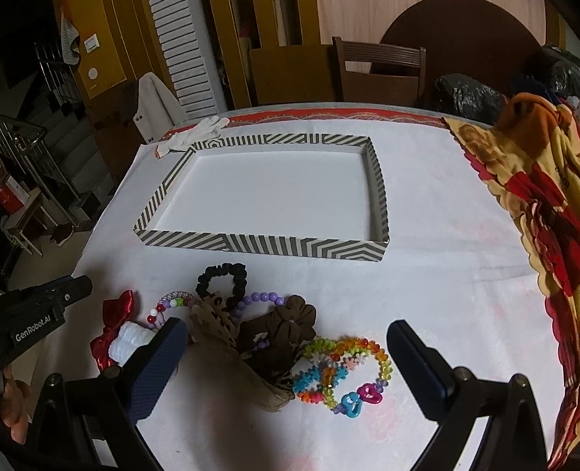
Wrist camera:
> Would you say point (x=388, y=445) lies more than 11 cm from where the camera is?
yes
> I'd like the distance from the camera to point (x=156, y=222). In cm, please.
33.9 cm
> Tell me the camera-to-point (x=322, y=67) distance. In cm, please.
81.8 cm
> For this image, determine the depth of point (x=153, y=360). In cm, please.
7.0 cm
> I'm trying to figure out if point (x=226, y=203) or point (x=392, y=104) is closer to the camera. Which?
point (x=226, y=203)
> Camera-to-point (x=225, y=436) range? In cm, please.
15.9 cm
